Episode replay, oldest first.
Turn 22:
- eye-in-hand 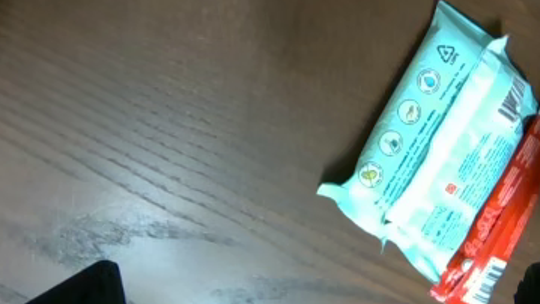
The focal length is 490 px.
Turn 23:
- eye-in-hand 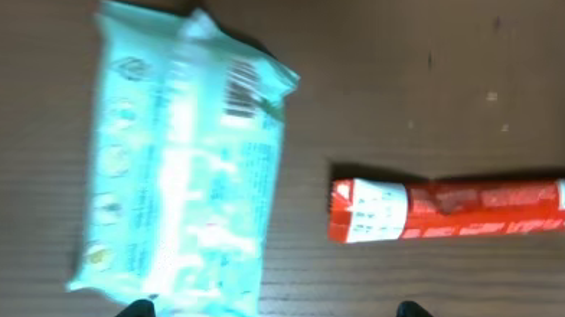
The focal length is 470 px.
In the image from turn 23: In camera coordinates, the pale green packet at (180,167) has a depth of 185 mm.
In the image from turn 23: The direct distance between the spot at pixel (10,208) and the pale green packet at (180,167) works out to 80 mm.
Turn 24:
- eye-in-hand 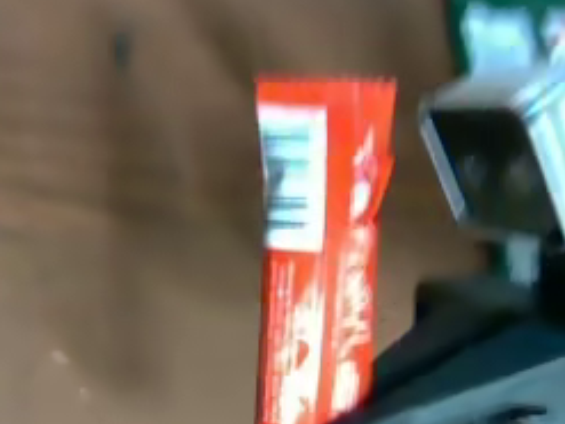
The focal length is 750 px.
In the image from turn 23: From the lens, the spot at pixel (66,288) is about 208 mm away.
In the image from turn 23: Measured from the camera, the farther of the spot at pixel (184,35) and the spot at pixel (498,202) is the spot at pixel (498,202).
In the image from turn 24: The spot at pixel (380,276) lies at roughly 418 mm from the camera.
